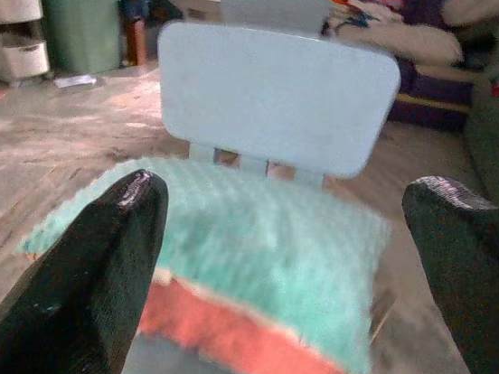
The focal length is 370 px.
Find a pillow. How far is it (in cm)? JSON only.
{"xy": [269, 258], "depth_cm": 40.9}
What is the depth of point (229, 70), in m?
0.589
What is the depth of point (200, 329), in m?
0.440
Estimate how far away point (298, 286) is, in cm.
39.2
